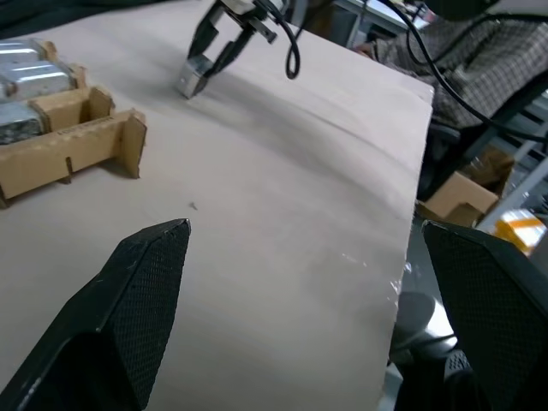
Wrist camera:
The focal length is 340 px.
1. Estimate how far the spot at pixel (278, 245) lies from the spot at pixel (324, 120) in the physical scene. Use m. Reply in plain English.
My estimate is 0.234m.
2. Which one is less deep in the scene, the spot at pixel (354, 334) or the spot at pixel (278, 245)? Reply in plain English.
It looks like the spot at pixel (354, 334) is nearer.
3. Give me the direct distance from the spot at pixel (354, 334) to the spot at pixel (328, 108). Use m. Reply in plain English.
Roughly 0.327m.
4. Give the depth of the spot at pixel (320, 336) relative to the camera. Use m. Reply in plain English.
0.219m, roughly.
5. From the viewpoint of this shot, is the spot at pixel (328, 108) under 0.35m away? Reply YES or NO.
NO
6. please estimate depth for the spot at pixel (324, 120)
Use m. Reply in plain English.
Roughly 0.438m from the viewpoint.
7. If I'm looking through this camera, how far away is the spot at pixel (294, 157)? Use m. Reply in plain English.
Roughly 0.358m from the viewpoint.
